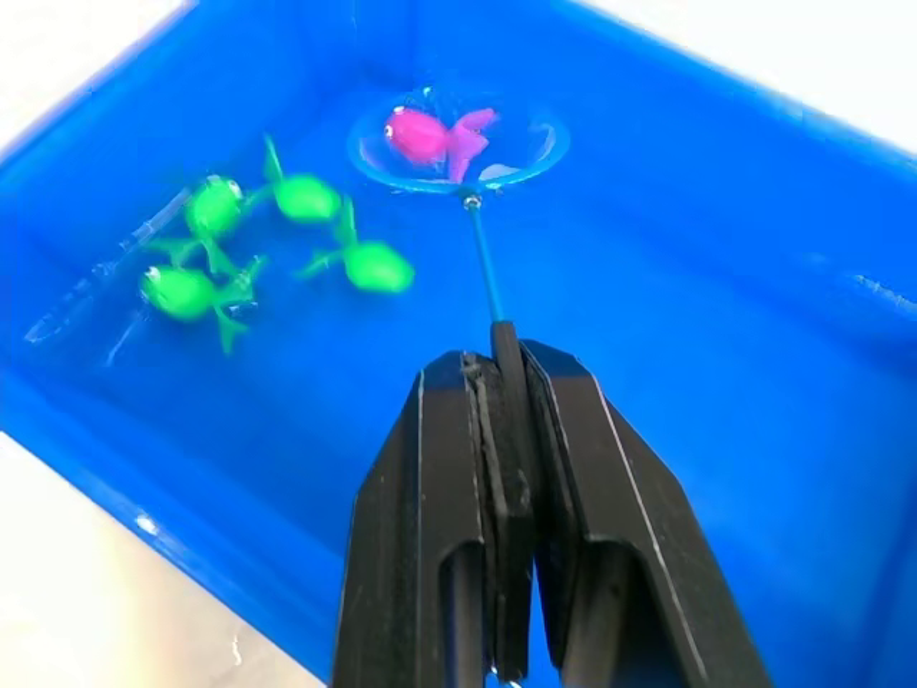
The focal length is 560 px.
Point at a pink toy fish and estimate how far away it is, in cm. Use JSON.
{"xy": [416, 132], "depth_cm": 20.5}
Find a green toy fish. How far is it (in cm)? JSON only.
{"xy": [186, 294], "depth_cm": 19.3}
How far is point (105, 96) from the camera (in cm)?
17.3
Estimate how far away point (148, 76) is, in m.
0.180
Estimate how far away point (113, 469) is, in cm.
13.4
